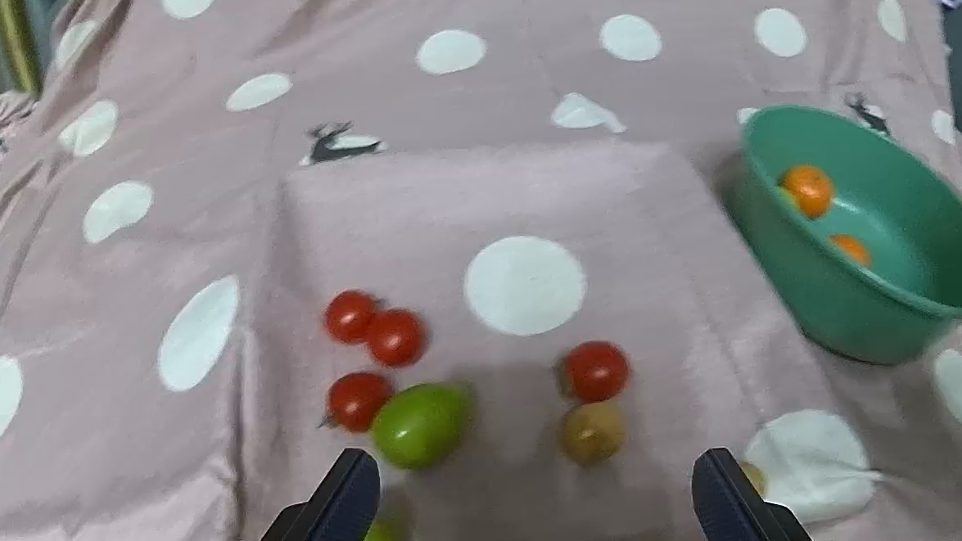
The green fruit @ (417, 427) is the goal: which vertical direction on screen gets the teal container @ (932, 276) there?
Answer:
down
Which way, left or right, should the teal container @ (932, 276) be dragged across the image to reach the green fruit @ (417, 427)?
Answer:
left
Is the green fruit @ (417, 427) at a smaller or larger distance from the camera than the teal container @ (932, 276)? Say closer or farther.
Answer:
closer
In the robot's view, is the green fruit @ (417, 427) wider than 8 cm? Reply YES or NO.
Answer:
NO
